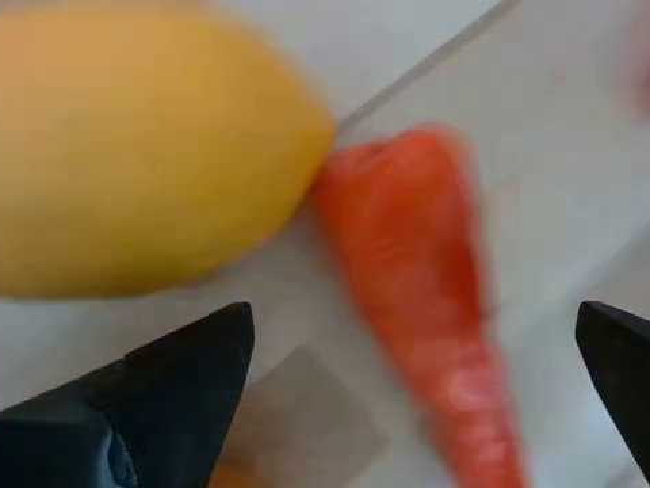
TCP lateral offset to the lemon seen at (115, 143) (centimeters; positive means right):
-5
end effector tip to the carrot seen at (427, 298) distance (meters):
0.01
